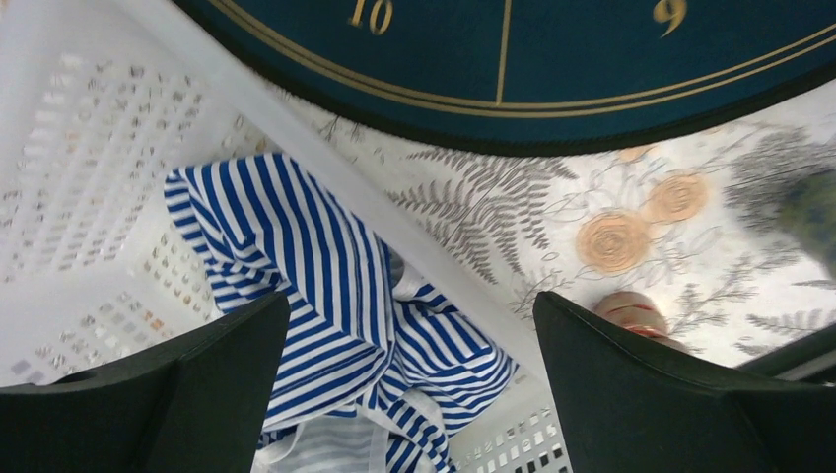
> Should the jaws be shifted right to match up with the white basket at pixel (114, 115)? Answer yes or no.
No
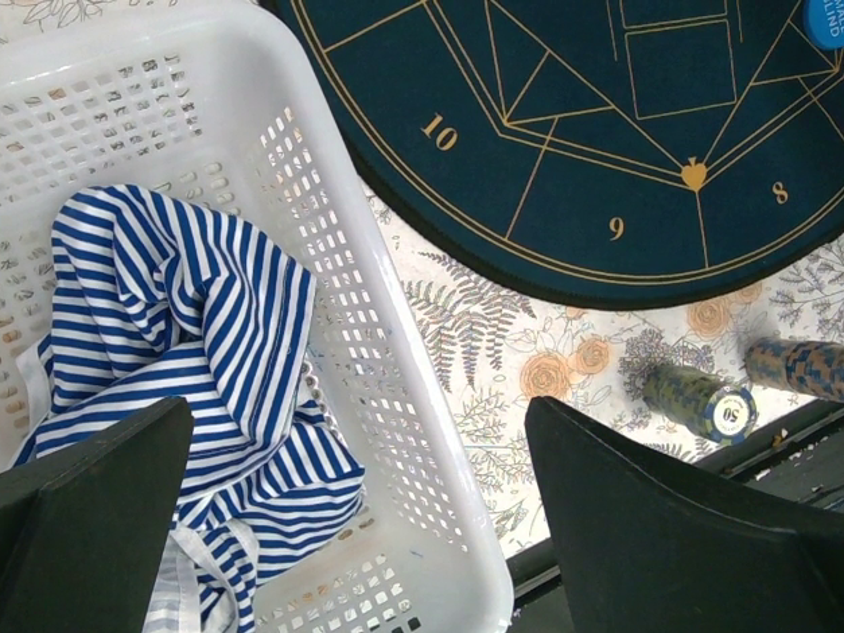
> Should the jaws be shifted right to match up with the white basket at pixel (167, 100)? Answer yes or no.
No
